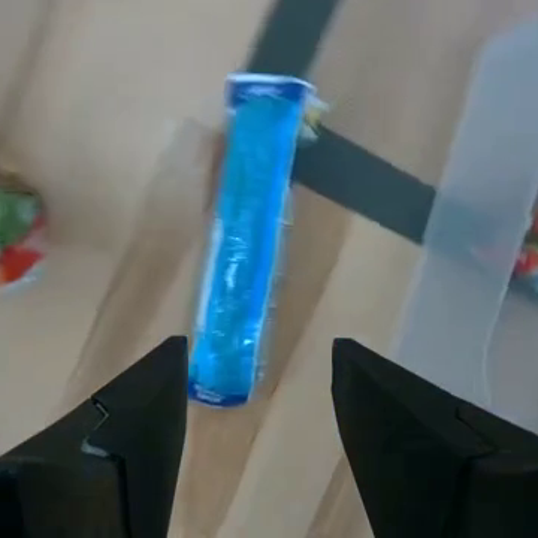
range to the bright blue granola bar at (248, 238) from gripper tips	0.074 m
